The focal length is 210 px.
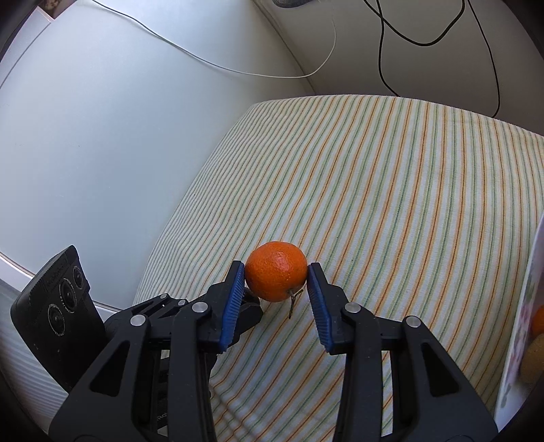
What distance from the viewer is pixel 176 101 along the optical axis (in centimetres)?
22.3

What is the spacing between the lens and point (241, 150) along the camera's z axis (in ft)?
0.72

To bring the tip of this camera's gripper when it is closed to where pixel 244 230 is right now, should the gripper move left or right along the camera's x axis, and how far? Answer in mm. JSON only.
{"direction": "left", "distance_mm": 24}

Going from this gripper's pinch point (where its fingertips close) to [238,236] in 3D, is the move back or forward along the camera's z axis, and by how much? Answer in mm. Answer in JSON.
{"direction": "forward", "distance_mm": 33}

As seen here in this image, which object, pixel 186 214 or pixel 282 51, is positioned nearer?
pixel 186 214

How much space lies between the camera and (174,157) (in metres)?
0.25

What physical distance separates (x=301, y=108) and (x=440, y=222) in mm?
177

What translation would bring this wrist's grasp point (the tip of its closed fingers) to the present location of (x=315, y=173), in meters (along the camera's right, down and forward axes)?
(0.030, -0.068, 0.023)

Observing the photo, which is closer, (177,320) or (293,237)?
(177,320)

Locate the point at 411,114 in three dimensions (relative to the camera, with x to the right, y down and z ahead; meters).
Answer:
(0.111, -0.081, 0.127)

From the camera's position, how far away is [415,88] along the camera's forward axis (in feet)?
0.82

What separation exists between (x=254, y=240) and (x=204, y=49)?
0.28 metres

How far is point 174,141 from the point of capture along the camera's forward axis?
0.24 m

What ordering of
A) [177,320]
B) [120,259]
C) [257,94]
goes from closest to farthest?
[177,320] → [120,259] → [257,94]

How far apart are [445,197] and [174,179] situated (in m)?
0.29

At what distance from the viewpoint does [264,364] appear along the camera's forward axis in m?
0.10

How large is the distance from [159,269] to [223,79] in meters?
0.27

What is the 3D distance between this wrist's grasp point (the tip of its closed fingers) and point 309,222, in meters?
0.04

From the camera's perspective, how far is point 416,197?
10.2 cm

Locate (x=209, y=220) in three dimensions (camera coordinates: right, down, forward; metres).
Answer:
(-0.061, 0.005, 0.191)

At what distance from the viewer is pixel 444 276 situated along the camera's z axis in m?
0.07

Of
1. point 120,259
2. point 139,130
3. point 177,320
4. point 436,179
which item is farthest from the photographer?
point 120,259

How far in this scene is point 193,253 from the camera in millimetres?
180

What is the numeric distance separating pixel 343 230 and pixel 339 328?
0.210 ft

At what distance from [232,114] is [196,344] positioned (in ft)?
1.00

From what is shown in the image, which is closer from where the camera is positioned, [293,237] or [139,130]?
[293,237]

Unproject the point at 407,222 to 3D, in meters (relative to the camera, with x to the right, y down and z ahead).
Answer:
(0.075, 0.004, 0.100)
